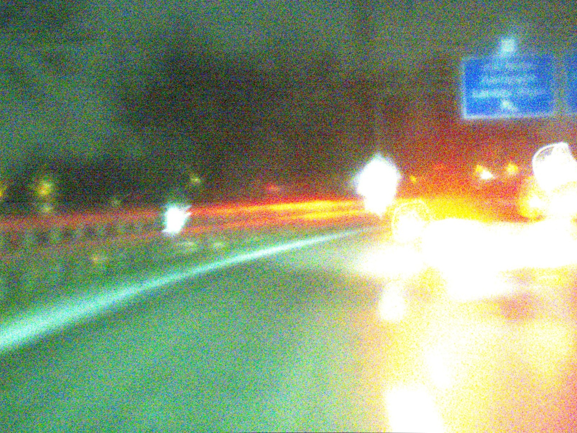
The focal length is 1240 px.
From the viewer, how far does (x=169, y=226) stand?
26.5 metres

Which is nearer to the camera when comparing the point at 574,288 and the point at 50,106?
the point at 574,288

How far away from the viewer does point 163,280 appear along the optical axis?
20407 mm

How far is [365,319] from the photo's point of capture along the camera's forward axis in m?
15.2

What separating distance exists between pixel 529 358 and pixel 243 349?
2.80 metres

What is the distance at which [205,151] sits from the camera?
4910 cm

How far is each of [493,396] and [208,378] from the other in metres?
2.29

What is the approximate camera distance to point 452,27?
60406mm

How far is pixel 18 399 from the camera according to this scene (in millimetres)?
8947

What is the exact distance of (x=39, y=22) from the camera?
2471 centimetres

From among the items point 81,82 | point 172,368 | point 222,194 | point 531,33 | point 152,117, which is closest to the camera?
point 172,368

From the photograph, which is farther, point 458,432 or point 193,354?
point 193,354

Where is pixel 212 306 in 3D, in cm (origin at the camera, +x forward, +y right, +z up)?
(1603, -98, -115)

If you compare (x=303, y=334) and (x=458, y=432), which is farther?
(x=303, y=334)

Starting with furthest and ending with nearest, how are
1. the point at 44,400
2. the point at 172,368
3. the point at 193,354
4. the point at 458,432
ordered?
1. the point at 193,354
2. the point at 172,368
3. the point at 44,400
4. the point at 458,432

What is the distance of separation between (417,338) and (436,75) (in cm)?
4898

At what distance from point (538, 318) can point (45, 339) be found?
19.0 ft

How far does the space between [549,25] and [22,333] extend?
50.2 meters

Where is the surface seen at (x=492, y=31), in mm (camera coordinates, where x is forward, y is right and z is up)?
(60218, 9985, 8998)

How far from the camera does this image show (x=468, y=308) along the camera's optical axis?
14681 mm

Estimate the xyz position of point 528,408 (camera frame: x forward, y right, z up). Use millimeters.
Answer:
(8880, 1728, -1371)

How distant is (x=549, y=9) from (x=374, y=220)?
13.3 meters

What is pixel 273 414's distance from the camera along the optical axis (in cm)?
858
